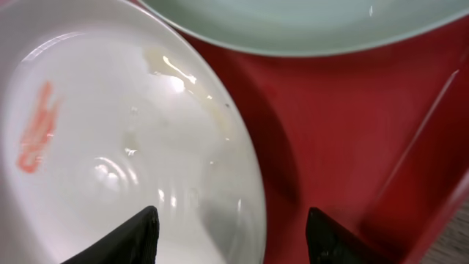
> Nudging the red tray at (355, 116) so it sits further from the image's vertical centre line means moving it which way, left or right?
Right.
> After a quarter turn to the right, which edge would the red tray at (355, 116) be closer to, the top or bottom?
Bottom.
